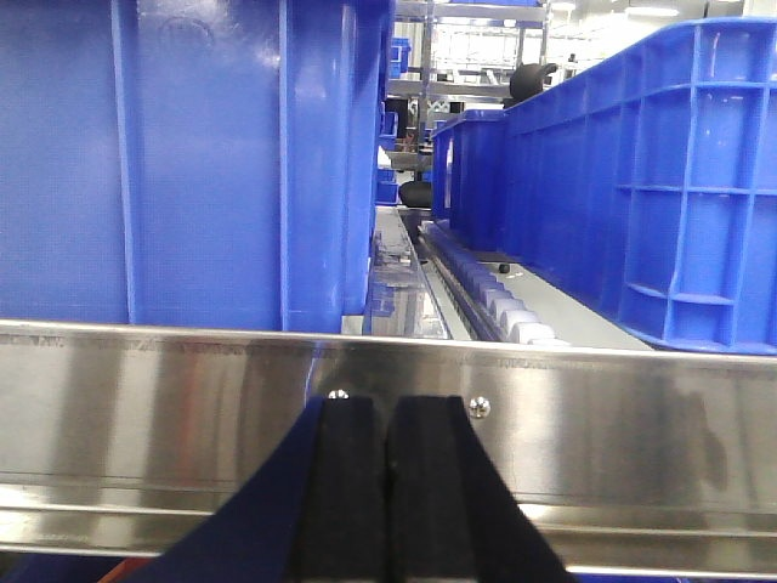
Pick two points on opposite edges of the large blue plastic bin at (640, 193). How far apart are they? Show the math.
True size ≈ 16.3 cm
Endpoints: (640, 41), (640, 337)
Size in pixels = 337 − 41 = 296 px
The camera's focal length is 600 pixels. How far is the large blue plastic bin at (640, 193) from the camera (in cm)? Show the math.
Distance = focal length × true size / size in pixels = 600 × 16.3 / 296 = 33.0 cm
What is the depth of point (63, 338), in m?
0.238
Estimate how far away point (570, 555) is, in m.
0.247
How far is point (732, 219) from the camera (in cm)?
29.1
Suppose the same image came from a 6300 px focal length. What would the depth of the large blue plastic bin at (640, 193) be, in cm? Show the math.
Distance = focal length × true size / size in pixels = 6300 × 16.3 / 296 = 346.9 cm
